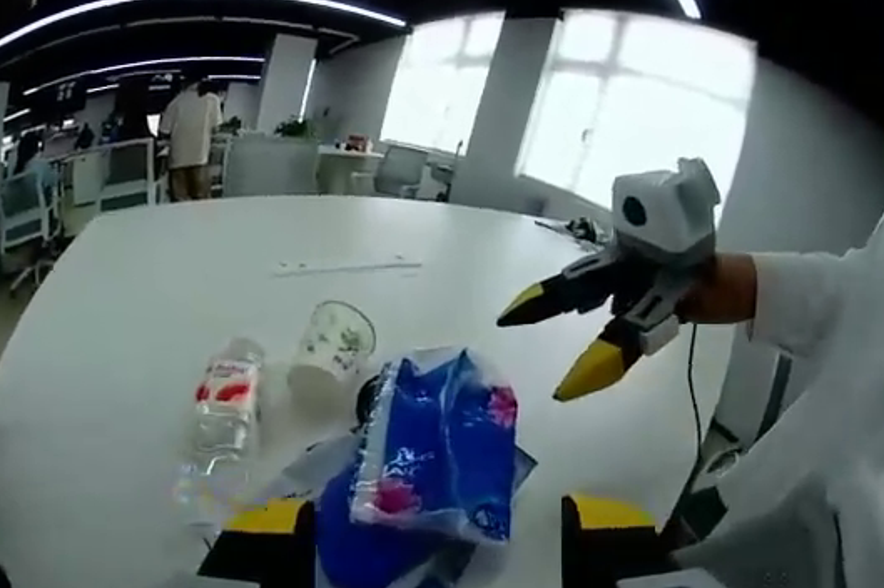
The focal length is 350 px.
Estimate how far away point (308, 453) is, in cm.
21.6
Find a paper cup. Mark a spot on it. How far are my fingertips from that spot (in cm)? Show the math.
Where the fingertips would meet: at (432, 483), depth ≈ 12.4 cm
Paper cup: at (336, 346), depth ≈ 28.8 cm
Ahead = object depth - fingertip depth = 28.8 - 12.4 = 16.4 cm
Right of the fingertips ≈ -8.3 cm
Down from the fingertips ≈ -5.1 cm
Total distance = √(ahead² + right² + down²) = √(16.4² + (-8.3)² + (-5.1)²) = 19.1 cm
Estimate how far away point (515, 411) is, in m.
0.277
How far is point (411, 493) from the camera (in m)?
0.203
